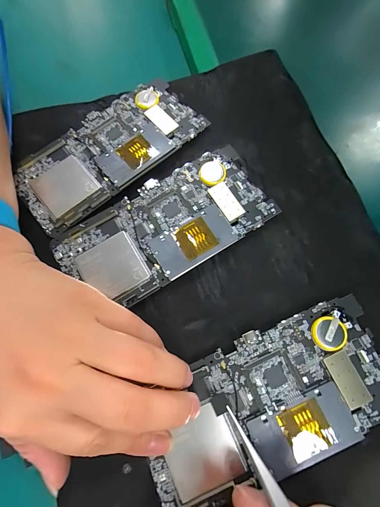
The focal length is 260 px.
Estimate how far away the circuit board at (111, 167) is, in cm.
20.4
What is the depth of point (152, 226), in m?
0.18
